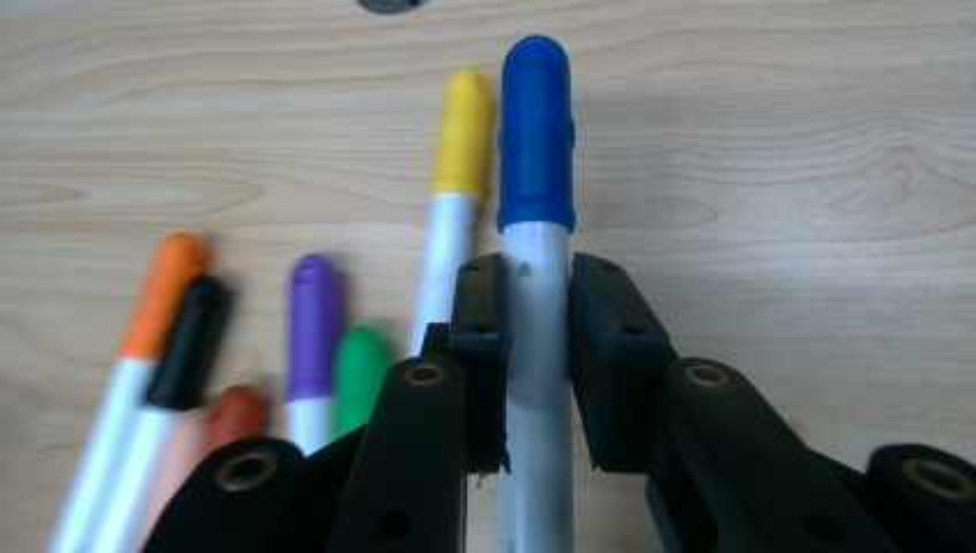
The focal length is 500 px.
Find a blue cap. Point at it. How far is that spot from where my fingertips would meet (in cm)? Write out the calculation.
Where the fingertips would meet: at (526, 305), depth ≈ 11.2 cm
Blue cap: at (535, 127), depth ≈ 10.8 cm
Forward = object depth − fingertip depth = 10.8 − 11.2 = -0.4 cm
Right of the fingertips ≈ 0.2 cm
Down from the fingertips ≈ -3.9 cm
Total distance = √(forward² + right² + down²) = √((-0.4)² + 0.2² + (-3.9)²) = 3.9 cm
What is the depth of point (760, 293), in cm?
13.6
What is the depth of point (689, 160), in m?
0.152
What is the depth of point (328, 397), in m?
0.150
